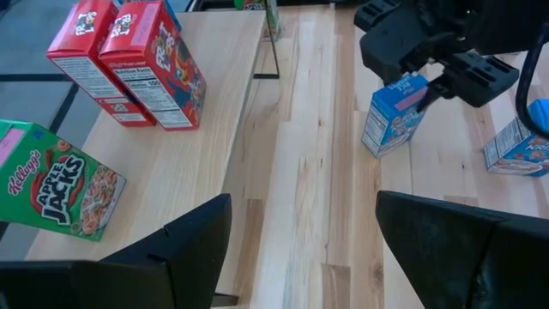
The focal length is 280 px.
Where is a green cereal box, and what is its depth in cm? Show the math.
Position in the image: (62, 189)
Endpoints: (45, 228), (65, 140)
Size in the image = √((65 − 45)² + (228 − 140)²) = 90 px
True size ≈ 7.5 cm
Distance = focal length × true size / size in the image = 280 × 7.5 / 90 = 23.3 cm
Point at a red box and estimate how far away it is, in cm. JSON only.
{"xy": [146, 55], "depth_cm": 23.6}
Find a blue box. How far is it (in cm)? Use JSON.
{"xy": [393, 119], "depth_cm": 35.9}
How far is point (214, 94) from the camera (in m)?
0.360
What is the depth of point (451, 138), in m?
0.445
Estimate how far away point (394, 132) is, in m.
0.394
